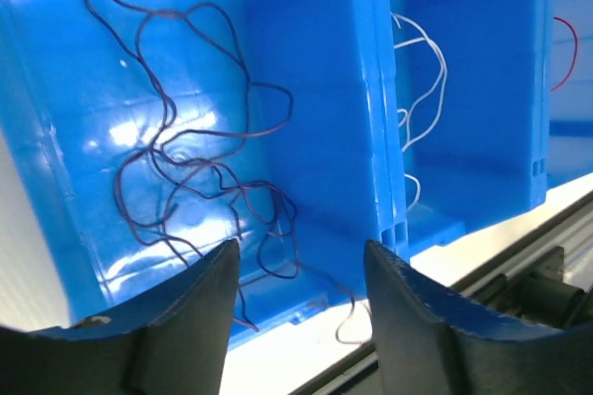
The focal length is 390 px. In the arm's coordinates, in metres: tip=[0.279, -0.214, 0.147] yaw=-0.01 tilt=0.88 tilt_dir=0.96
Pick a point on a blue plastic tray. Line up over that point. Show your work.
Blue plastic tray: at (485, 8)
Where the gripper would land: (190, 197)
Gap right in the picture ≈ 0.194 m
Gap up in the picture ≈ 0.128 m
Picture right, in the arm's axes = (cos(yaw), sin(yaw)) = (cos(-0.01), sin(-0.01)) = (1.000, -0.010)
Picture up, in the arm's axes = (-sin(yaw), cos(yaw)) = (0.010, 1.000)
Move = gap right × picture right + gap up × picture up = 0.194 × (1.000, -0.010) + 0.128 × (0.010, 1.000) = (0.195, 0.126) m
Goal = tip + move = (0.279, -0.214) + (0.195, 0.126) = (0.474, -0.088) m
Length of the move = √(0.195² + 0.126²) = 0.232 m
Lined up to begin with (within 0.02 m)? 0.232 ≥ 0.02, so no
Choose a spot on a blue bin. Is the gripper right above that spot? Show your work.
Blue bin: at (76, 104)
Where the gripper would land: (190, 197)
Gap right in the picture ≈ -0.061 m
Gap up in the picture ≈ 0.058 m
Picture right, in the arm's axes = (cos(yaw), sin(yaw)) = (cos(-0.01), sin(-0.01)) = (1.000, -0.010)
Picture up, in the arm's axes = (-sin(yaw), cos(yaw)) = (0.010, 1.000)
Move = gap right × picture right + gap up × picture up = -0.061 × (1.000, -0.010) + 0.058 × (0.010, 1.000) = (-0.060, 0.059) m
Goal = tip + move = (0.279, -0.214) + (-0.060, 0.059) = (0.219, -0.155) m
Length of the move = √((-0.060)² + 0.059²) = 0.084 m
Lined up (within 0.02 m)? 0.084 ≥ 0.02, so no
